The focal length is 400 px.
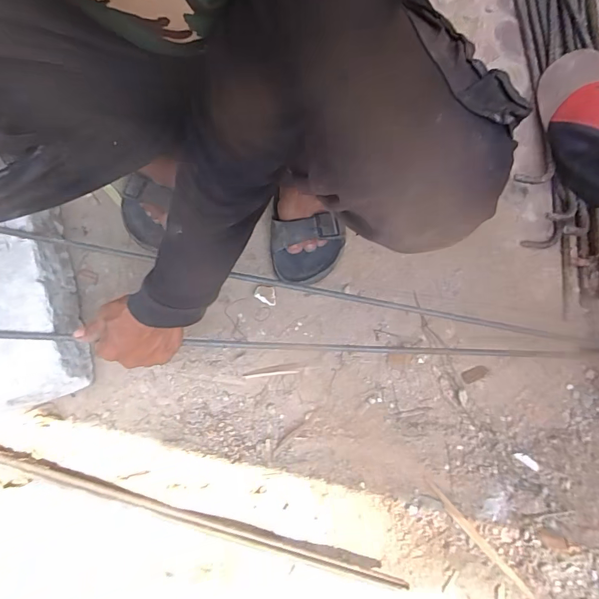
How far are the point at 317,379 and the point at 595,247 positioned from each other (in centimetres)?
45.2

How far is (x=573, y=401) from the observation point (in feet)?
1.87

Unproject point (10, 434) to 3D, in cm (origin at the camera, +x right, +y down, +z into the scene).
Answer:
(-38.0, 17.6, 53.5)

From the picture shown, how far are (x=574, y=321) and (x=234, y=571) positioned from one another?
1.872 ft

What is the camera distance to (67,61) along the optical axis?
1.049 feet

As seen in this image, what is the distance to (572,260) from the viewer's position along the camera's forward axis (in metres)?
0.59

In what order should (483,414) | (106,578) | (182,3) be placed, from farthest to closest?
(483,414) → (106,578) → (182,3)

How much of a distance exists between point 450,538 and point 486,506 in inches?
2.45

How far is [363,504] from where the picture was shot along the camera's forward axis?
0.52 m

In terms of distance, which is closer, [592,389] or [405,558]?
[405,558]

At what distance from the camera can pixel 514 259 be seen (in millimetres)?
604

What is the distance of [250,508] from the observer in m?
0.50

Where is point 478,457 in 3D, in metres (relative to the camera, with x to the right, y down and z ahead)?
(0.242, 0.212, 0.543)

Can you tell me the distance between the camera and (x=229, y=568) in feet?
1.61

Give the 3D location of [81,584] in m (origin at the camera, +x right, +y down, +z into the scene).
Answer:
(-0.249, 0.324, 0.472)

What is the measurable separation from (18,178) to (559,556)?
695mm

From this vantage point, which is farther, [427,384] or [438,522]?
[427,384]

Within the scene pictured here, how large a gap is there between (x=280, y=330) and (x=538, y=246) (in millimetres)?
418

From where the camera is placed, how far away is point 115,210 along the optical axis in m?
0.61

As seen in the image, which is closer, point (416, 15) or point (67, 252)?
point (416, 15)

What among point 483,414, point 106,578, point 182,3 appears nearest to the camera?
point 182,3

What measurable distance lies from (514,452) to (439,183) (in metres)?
0.48

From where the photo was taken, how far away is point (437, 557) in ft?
1.63
